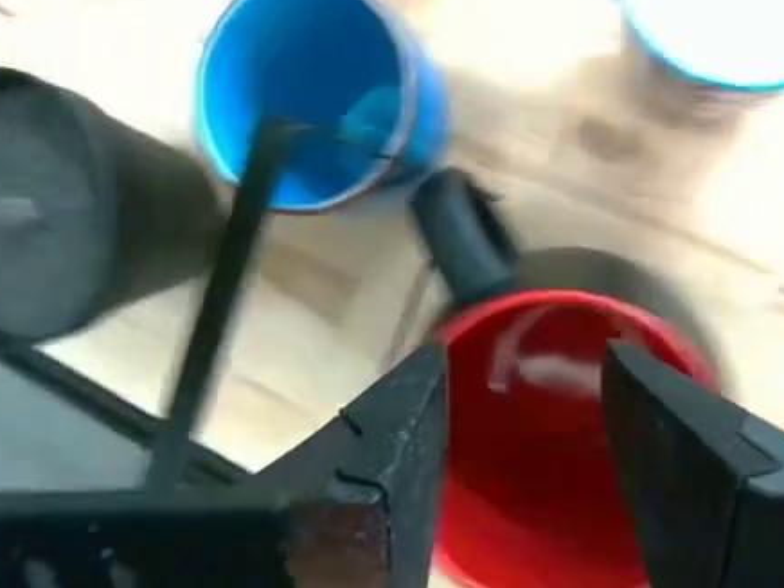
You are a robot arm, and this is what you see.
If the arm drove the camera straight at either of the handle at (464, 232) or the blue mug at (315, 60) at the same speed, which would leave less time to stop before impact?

The handle

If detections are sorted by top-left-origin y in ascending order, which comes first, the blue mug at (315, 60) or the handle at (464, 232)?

The blue mug

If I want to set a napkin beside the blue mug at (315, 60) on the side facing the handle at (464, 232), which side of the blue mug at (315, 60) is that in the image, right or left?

Right

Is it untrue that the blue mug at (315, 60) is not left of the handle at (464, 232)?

Yes

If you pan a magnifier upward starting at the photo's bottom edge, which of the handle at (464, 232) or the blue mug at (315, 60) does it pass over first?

The handle

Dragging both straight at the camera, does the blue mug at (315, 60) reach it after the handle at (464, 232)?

Yes

